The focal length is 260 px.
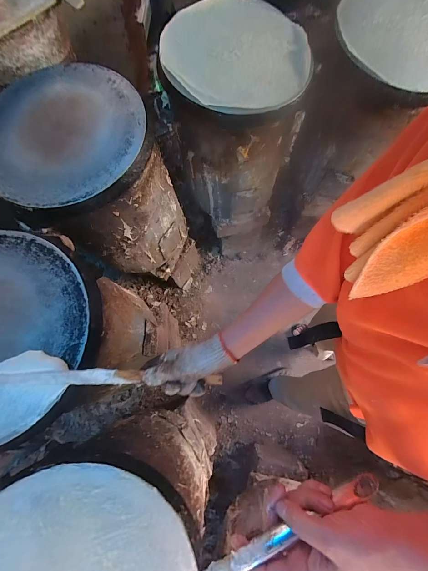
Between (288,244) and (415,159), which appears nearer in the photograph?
(415,159)

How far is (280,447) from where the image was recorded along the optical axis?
1.157m

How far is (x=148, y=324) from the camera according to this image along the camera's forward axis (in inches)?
50.86

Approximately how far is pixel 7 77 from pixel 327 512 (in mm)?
1081

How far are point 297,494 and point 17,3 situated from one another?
3.430ft

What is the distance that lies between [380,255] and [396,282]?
0.087ft

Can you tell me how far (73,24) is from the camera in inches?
40.66

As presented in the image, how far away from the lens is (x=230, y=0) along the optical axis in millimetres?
650

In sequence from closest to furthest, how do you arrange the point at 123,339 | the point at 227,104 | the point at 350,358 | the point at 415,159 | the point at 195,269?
the point at 415,159 → the point at 350,358 → the point at 227,104 → the point at 123,339 → the point at 195,269

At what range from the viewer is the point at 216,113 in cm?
59.4

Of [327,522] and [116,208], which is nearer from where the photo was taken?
[327,522]

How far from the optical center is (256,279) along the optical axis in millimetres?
1347

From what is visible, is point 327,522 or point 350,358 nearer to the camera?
point 327,522

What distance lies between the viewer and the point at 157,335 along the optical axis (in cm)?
128.6

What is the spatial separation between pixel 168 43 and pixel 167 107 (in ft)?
0.521

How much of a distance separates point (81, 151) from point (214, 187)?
0.421 metres

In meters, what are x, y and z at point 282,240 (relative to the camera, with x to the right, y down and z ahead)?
(0.373, -0.243, 1.389)

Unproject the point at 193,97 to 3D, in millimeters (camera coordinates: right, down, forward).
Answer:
(-45, -434, 605)

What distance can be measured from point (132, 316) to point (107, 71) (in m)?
0.929

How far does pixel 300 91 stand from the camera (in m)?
0.609

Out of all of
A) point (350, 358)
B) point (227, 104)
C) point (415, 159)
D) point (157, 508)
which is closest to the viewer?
point (415, 159)

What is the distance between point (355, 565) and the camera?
213mm

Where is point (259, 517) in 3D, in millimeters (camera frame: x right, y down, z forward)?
(121, 610, 687)
